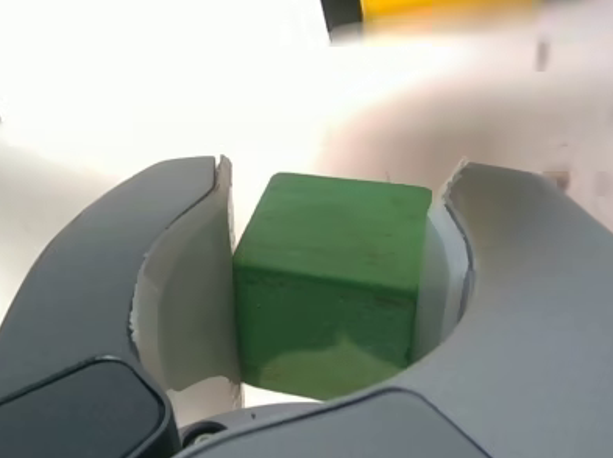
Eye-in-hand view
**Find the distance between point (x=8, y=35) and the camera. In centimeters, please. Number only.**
25.1

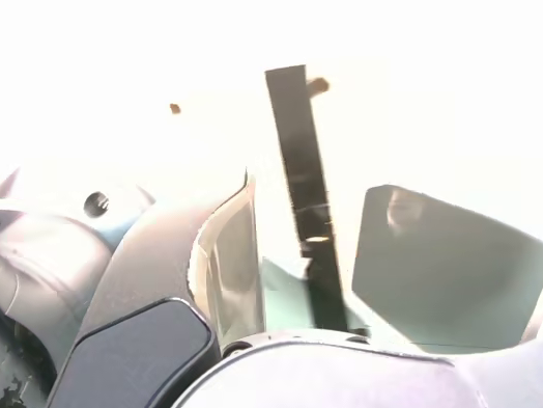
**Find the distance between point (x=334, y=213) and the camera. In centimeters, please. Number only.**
18.7

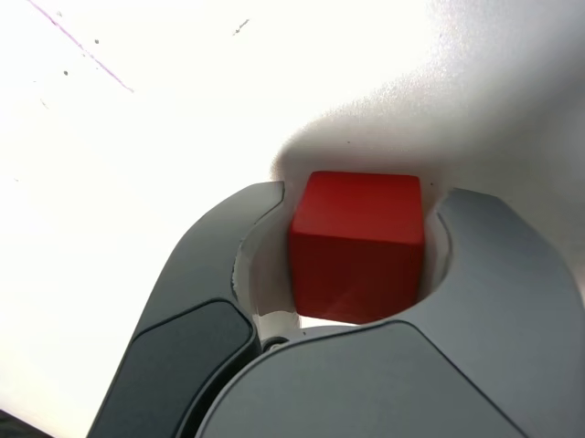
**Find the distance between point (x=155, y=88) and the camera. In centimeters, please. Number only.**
13.4

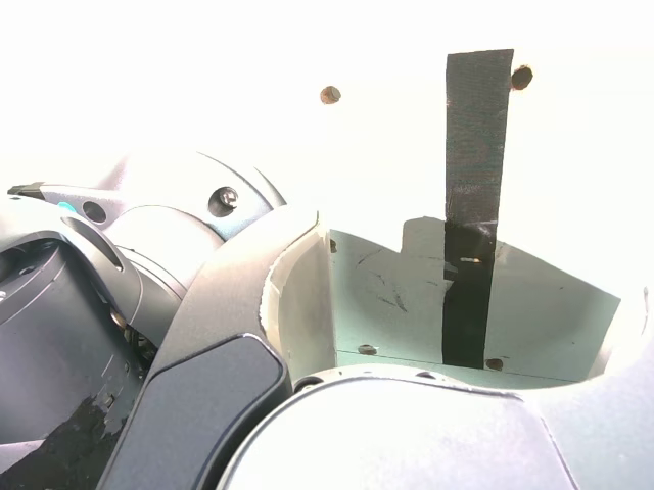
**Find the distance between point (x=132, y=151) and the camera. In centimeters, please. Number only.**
18.5

